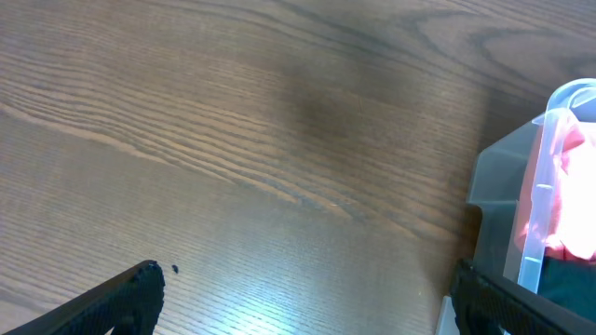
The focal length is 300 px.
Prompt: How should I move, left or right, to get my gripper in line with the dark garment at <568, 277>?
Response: The dark garment at <568, 277>? right.

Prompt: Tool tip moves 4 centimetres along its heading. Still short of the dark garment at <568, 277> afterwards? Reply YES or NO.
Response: YES

